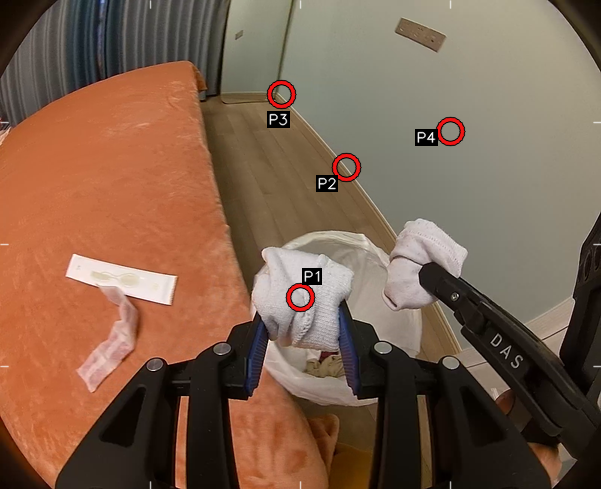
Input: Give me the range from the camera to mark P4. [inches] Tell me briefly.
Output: Approximately 25.9 in.
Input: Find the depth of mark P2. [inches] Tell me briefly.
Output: About 49.4 in.
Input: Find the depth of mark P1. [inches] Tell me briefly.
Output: The camera is 4.1 in from mark P1.
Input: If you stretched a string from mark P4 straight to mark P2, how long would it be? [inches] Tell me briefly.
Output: approx 26.3 in
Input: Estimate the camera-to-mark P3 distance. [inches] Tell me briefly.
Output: Approximately 65.8 in.
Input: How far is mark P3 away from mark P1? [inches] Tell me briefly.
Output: Somewhere around 80.5 in.
